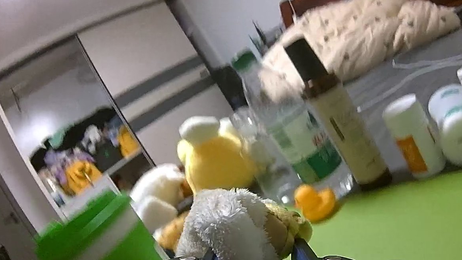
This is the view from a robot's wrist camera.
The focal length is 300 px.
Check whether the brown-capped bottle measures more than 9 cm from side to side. no
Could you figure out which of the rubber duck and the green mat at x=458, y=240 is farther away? rubber duck
